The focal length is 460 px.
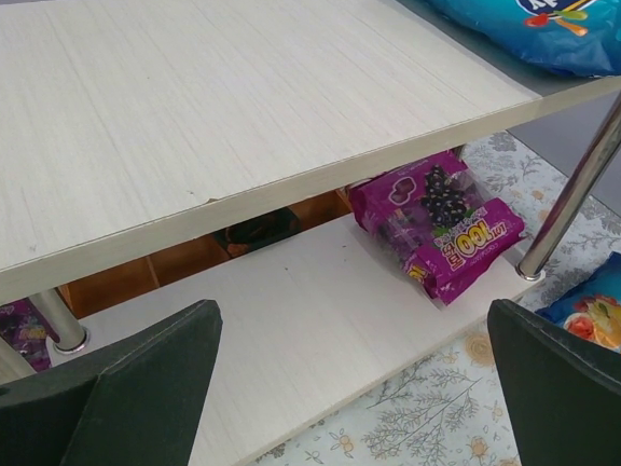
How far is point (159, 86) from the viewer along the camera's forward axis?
0.23 meters

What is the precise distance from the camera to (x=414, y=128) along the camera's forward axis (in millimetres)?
217

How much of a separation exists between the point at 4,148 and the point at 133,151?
4.7 cm

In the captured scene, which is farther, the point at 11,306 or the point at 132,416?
the point at 11,306

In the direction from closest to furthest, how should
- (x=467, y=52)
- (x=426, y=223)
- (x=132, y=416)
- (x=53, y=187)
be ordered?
(x=132, y=416) < (x=53, y=187) < (x=467, y=52) < (x=426, y=223)

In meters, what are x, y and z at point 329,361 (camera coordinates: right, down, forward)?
(0.019, 0.123, 0.440)

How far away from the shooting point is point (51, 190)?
0.584 ft

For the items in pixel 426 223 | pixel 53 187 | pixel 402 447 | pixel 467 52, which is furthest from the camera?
pixel 426 223

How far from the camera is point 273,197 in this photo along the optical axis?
192 millimetres

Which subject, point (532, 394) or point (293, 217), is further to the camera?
point (293, 217)

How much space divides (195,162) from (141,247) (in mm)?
41

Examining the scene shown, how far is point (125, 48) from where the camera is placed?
0.827ft

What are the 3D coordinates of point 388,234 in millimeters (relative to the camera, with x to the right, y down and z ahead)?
(85, 2, 496)

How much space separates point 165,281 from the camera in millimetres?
545

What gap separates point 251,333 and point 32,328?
210mm

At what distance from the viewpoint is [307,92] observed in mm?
233

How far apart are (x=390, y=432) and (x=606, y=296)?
323mm

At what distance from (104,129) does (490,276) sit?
1.443 ft

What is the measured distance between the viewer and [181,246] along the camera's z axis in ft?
1.88

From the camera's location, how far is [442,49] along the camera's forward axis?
0.907 ft

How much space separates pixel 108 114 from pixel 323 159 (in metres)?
0.10

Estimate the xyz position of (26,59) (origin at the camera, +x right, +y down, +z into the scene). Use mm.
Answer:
(-134, -82, 238)

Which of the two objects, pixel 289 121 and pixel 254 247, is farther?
pixel 254 247
